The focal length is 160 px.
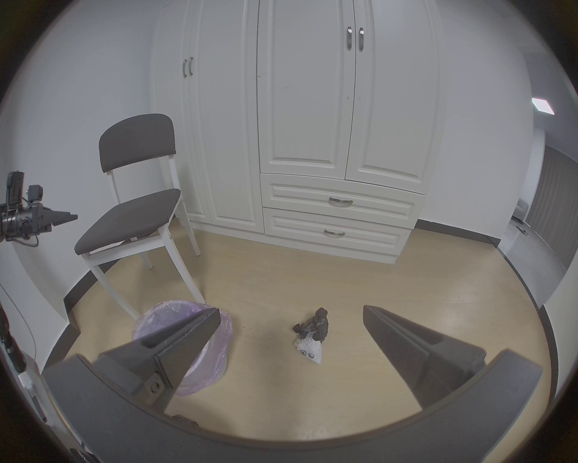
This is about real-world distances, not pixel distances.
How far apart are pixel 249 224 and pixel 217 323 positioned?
34.41 inches

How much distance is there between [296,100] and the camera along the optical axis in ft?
1.680

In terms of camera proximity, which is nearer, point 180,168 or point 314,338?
point 314,338

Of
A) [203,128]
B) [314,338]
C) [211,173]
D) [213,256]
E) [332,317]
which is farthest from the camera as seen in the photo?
[213,256]

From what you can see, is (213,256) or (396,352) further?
(213,256)

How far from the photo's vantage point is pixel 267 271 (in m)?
0.798

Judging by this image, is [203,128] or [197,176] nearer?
[203,128]

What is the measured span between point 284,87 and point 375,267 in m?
0.991

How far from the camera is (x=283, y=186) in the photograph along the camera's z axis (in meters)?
0.731

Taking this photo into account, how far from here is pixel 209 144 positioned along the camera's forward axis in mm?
702

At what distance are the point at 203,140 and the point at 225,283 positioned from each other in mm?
754

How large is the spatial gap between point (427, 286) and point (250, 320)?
0.942m

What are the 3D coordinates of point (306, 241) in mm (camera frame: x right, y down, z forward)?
(104, 56, 898)

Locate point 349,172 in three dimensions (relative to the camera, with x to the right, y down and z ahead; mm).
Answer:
(262, -256, 622)

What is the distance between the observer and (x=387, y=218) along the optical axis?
672mm

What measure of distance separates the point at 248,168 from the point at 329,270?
674 mm

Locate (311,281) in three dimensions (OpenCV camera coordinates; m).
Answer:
(0.113, 0.244, 0.743)

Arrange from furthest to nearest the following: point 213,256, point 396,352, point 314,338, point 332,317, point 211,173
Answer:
point 213,256, point 211,173, point 332,317, point 314,338, point 396,352

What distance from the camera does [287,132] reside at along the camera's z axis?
0.596m

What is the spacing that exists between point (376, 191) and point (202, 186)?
956 mm

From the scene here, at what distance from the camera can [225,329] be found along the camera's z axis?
1.239 feet

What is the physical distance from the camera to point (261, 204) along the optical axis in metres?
0.829

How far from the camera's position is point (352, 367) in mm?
411
